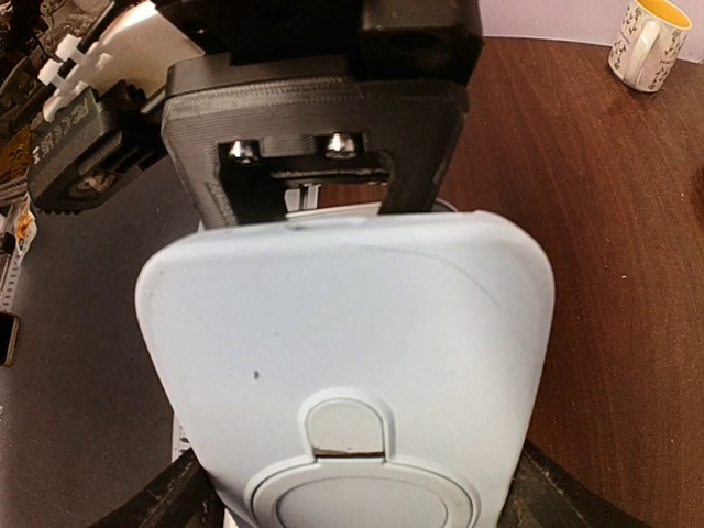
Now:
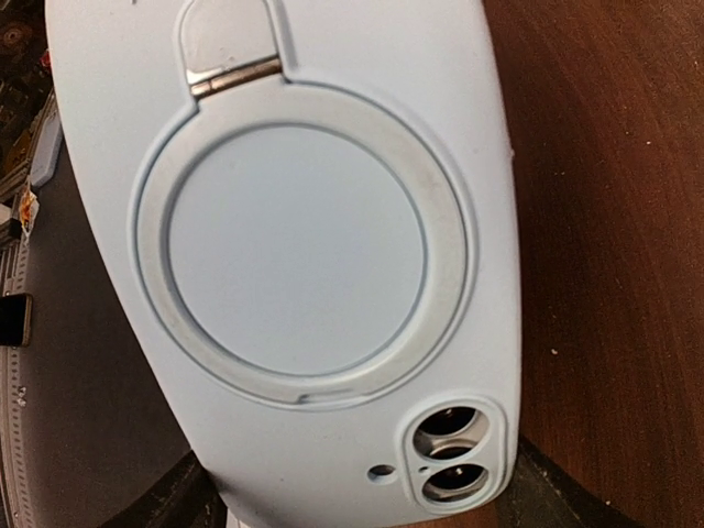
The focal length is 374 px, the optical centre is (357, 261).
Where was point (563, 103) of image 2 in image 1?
[551, 232]
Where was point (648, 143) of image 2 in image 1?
[622, 276]
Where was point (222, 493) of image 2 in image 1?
on the gripper
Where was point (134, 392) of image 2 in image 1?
[118, 437]
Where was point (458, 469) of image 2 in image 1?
out of view
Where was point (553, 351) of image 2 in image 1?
hidden
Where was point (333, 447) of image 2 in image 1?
out of view
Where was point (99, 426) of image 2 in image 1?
[78, 460]
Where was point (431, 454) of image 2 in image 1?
out of view
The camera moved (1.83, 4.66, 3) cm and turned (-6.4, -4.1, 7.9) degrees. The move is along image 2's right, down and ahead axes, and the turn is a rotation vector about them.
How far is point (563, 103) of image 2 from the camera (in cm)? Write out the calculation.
Same point in image 1: (551, 232)
Lens distortion: too large to triangulate
Depth by eye: about 26.4 cm
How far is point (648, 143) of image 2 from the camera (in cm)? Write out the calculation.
Same point in image 1: (622, 276)
Lens distortion: too large to triangulate
Depth by eye: about 23.7 cm
